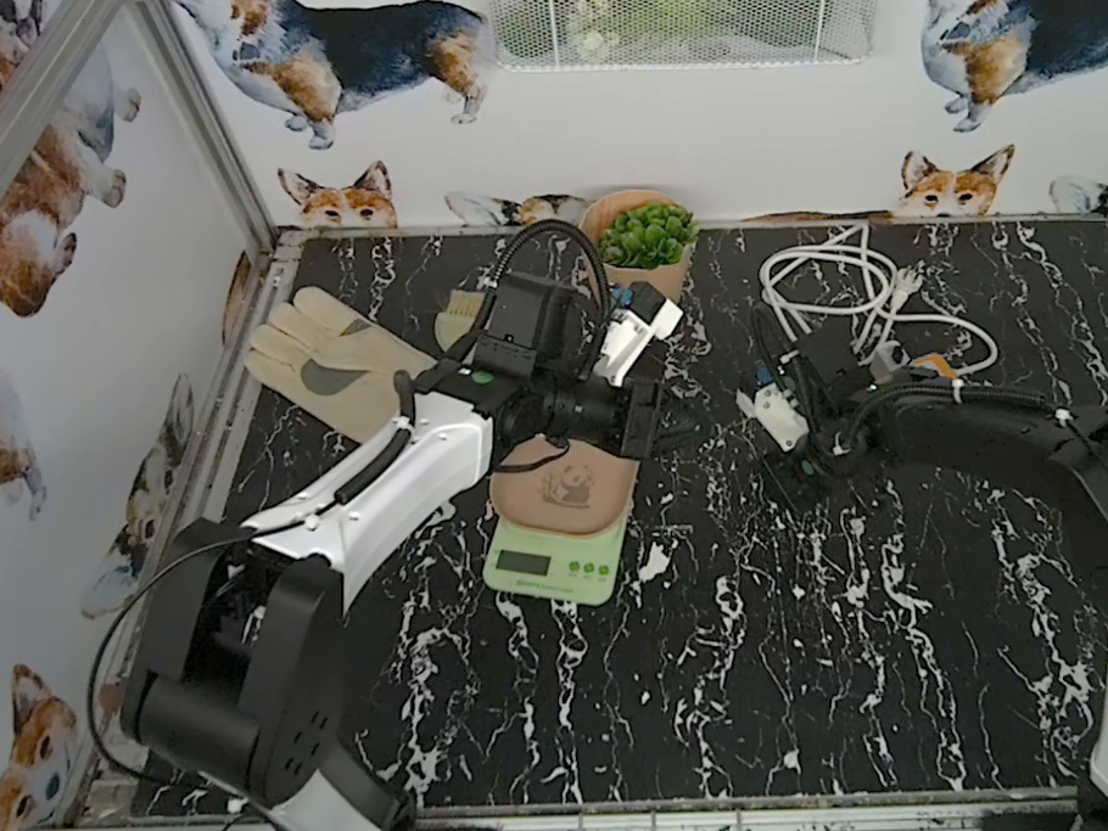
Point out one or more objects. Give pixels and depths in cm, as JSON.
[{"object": "green electronic scale", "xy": [520, 561], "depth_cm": 92.0}, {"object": "white power strip cable", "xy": [841, 293], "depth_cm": 117.3}, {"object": "pink square bowl", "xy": [553, 484], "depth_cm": 95.2}, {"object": "pink pot with green plant", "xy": [639, 235], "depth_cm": 104.4}, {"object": "beige work glove", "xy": [322, 355], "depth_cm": 109.0}]
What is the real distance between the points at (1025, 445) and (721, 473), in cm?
46.4
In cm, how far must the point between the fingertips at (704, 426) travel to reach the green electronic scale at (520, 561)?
25.5
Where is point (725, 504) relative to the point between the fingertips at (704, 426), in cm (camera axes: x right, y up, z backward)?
2.9, -10.4, -15.3
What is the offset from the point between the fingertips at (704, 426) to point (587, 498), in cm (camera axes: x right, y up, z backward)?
-11.5, -9.1, -12.4
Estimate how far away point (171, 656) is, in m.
0.460
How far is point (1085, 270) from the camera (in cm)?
119.5
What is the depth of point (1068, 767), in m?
0.811
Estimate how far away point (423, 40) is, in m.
1.060
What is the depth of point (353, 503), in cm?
51.8
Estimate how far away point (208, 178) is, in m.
1.150
